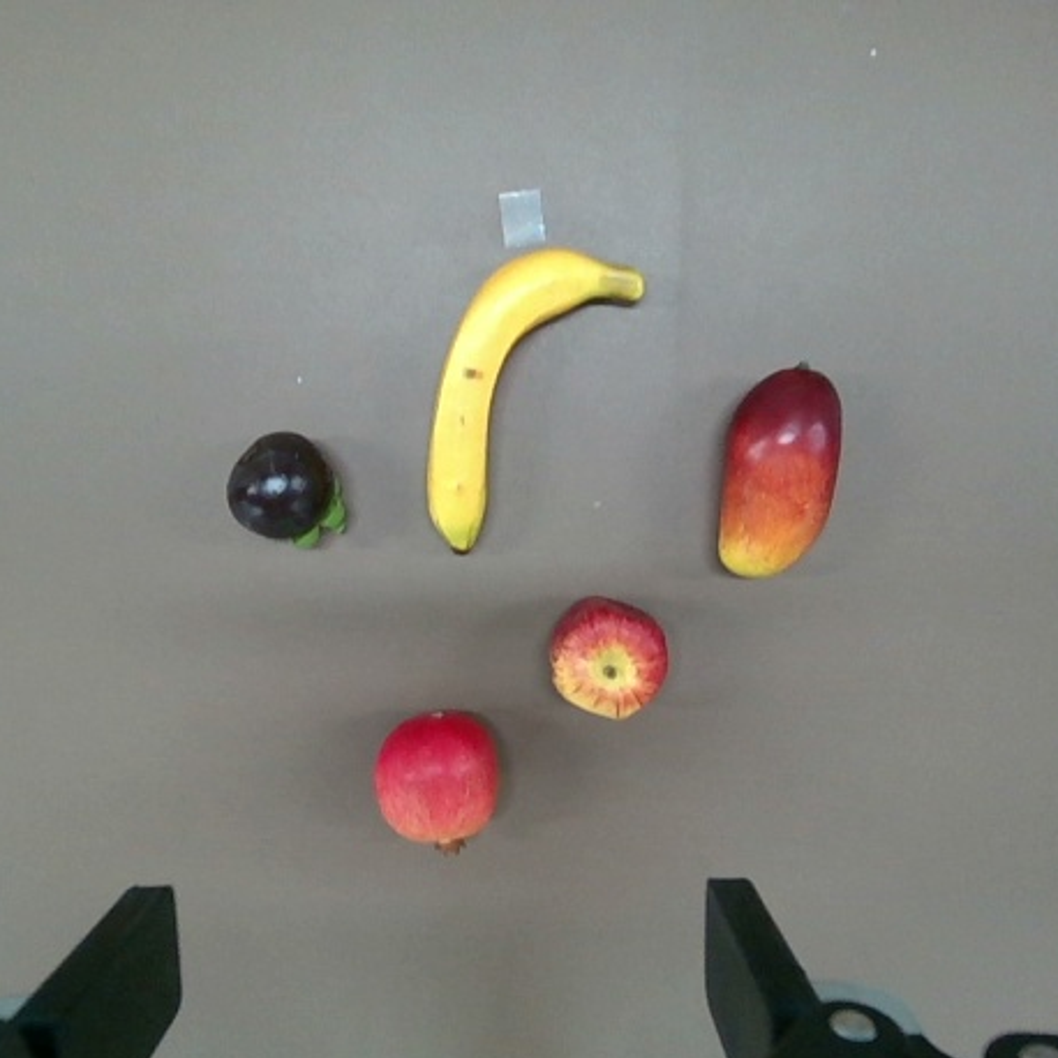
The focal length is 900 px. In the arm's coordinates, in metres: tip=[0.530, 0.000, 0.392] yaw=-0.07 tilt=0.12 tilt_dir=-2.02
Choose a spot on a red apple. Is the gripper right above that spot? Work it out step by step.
Red apple: pixel (606, 647)
Where the gripper would land: (516, 537)
Gap right in the image ≈ 0.052 m
Gap up in the image ≈ -0.053 m
Image right, in the arm's axes = (cos(yaw), sin(yaw)) = (cos(-0.07), sin(-0.07)) = (0.998, -0.070)
Image up, in the arm's axes = (-sin(yaw), cos(yaw)) = (0.070, 0.998)
Move = gap right * image right + gap up * image up = 0.052 * (0.998, -0.070) + (-0.053) * (0.070, 0.998) = (0.048, -0.057) m
Target = tip + move = (0.530, 0.000) + (0.048, -0.057) = (0.578, -0.057) m
Distance to move = sqrt(0.048^2 + (-0.057)^2) = 0.075 m
Lined up (within 0.02 m)? 0.075 >= 0.02, so no
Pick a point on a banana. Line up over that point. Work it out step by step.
Banana: pixel (546, 282)
Where the gripper would land: (516, 537)
Gap right in the image ≈ 0.020 m
Gap up in the image ≈ 0.148 m
Image right, in the arm's axes = (cos(yaw), sin(yaw)) = (cos(-0.07), sin(-0.07)) = (0.998, -0.070)
Image up, in the arm's axes = (-sin(yaw), cos(yaw)) = (0.070, 0.998)
Move = gap right * image right + gap up * image up = 0.020 * (0.998, -0.070) + 0.148 * (0.070, 0.998) = (0.030, 0.146) m
Target = tip + move = (0.530, 0.000) + (0.030, 0.146) = (0.560, 0.146) m
Distance to move = sqrt(0.030^2 + 0.146^2) = 0.149 m
Lined up before the move (within 0.02 m)? 0.149 >= 0.02, so no
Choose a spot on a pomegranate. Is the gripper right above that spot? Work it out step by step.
Pomegranate: pixel (437, 775)
Where the gripper would land: (516, 537)
Gap right in the image ≈ -0.045 m
Gap up in the image ≈ -0.128 m
Image right, in the arm's axes = (cos(yaw), sin(yaw)) = (cos(-0.07), sin(-0.07)) = (0.998, -0.070)
Image up, in the arm's axes = (-sin(yaw), cos(yaw)) = (0.070, 0.998)
Move = gap right * image right + gap up * image up = -0.045 * (0.998, -0.070) + (-0.128) * (0.070, 0.998) = (-0.054, -0.125) m
Target = tip + move = (0.530, 0.000) + (-0.054, -0.125) = (0.476, -0.125) m
Distance to move = sqrt((-0.054)^2 + (-0.125)^2) = 0.136 m
Lined up (within 0.02 m)? 0.136 >= 0.02, so no
